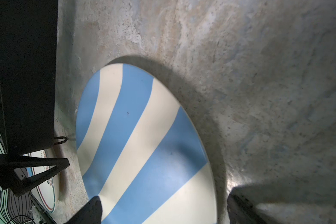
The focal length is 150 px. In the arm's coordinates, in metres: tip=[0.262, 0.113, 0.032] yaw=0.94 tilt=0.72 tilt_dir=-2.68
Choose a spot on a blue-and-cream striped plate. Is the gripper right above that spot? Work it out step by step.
Blue-and-cream striped plate: pixel (147, 150)
Where the gripper would land: (180, 187)
Offset right in the image ≈ -0.033 m
Offset up in the image ≈ 0.021 m
Image right, in the arm's axes = (cos(yaw), sin(yaw)) = (cos(0.94), sin(0.94)) = (0.590, 0.808)
Image up, in the arm's axes = (-sin(yaw), cos(yaw)) = (-0.808, 0.590)
Move = offset right × image right + offset up × image up = -0.033 × (0.590, 0.808) + 0.021 × (-0.808, 0.590) = (-0.036, -0.014) m
New position = tip + move = (0.262, 0.113) + (-0.036, -0.014) = (0.226, 0.099) m
Distance to move = √((-0.036)² + (-0.014)²) = 0.039 m
Lined up (within 0.02 m)? 0.039 ≥ 0.02, so no
